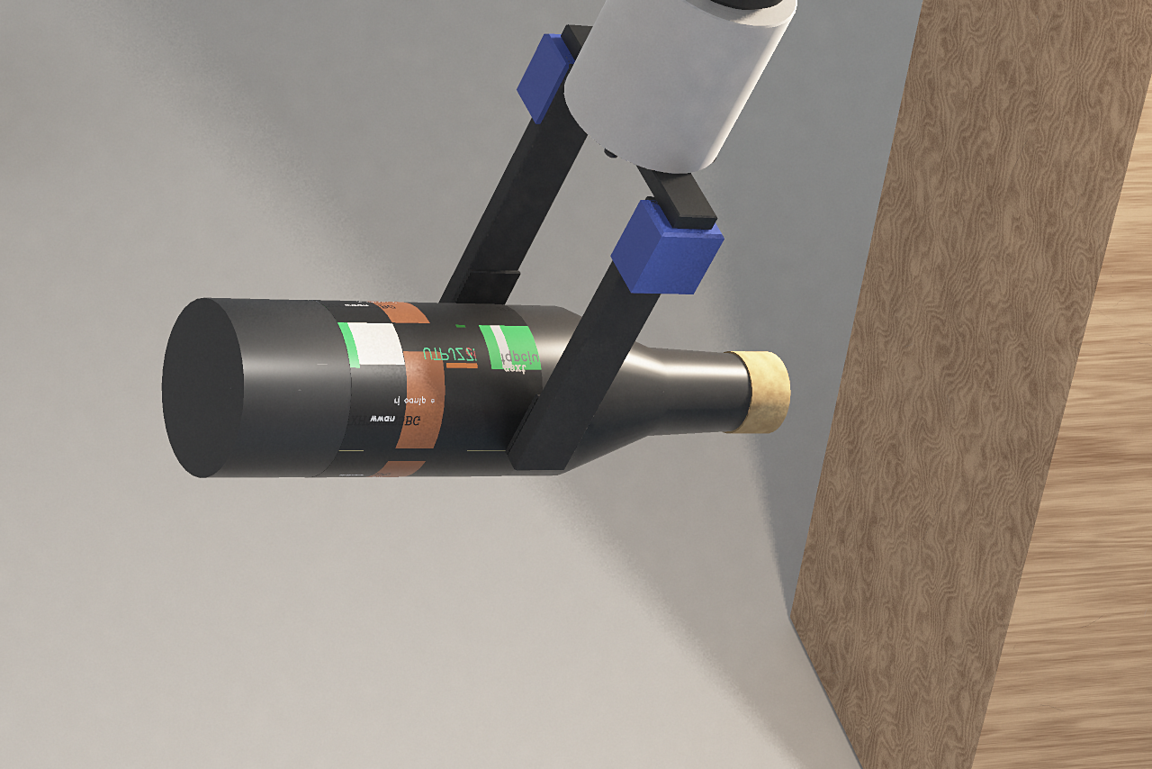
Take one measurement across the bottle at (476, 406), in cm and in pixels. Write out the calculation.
True size: about 5.9 cm
Endpoints: (476, 303), (476, 475)
Size in pixels = 475 - 303 = 172 px
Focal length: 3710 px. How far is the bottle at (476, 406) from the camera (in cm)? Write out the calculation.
Distance from the camera = focal length * true size / size in pixels = 3710 * 5.9 / 172 = 127.3 cm
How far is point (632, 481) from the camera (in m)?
2.784
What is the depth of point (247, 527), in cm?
267.4
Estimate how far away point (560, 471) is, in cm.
129.9
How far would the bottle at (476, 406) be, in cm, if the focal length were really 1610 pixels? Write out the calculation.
Distance from the camera = focal length * true size / size in pixels = 1610 * 5.9 / 172 = 55.2 cm
